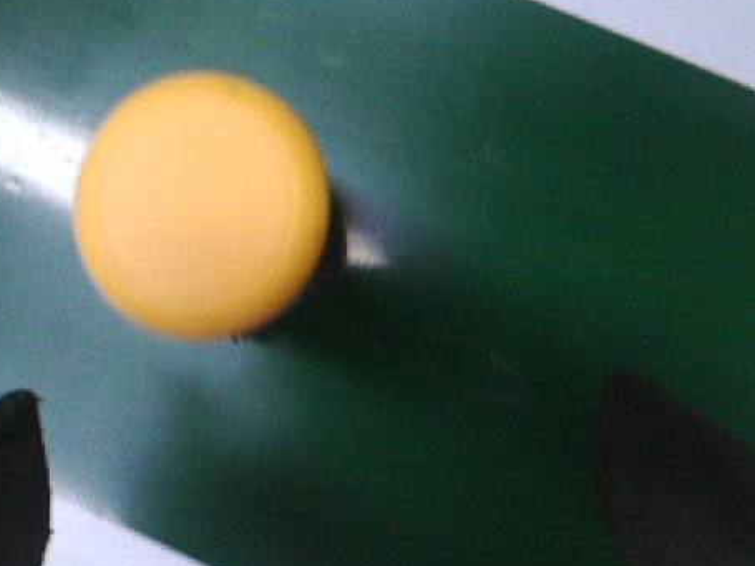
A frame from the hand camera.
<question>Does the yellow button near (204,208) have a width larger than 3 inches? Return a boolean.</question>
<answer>False</answer>
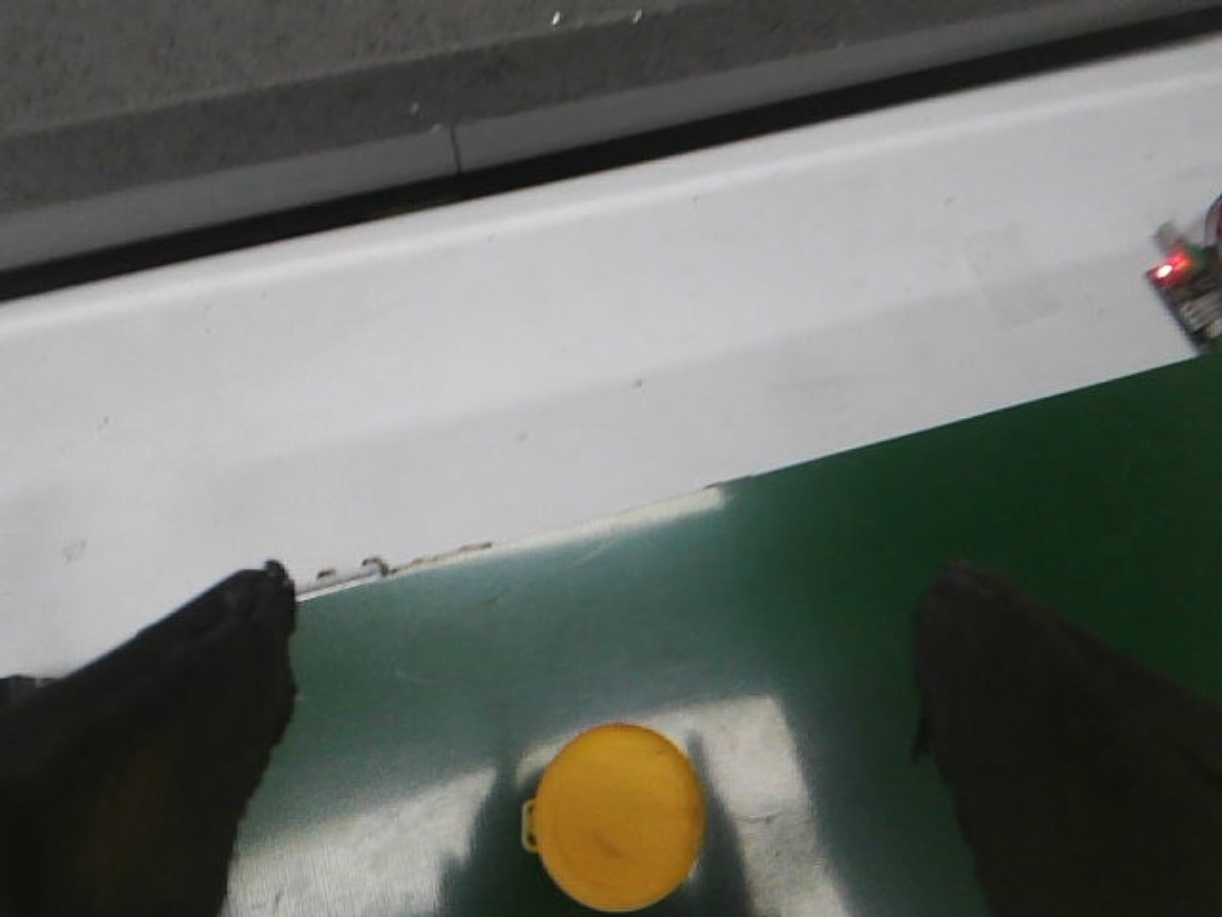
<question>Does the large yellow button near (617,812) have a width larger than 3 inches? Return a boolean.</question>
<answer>False</answer>
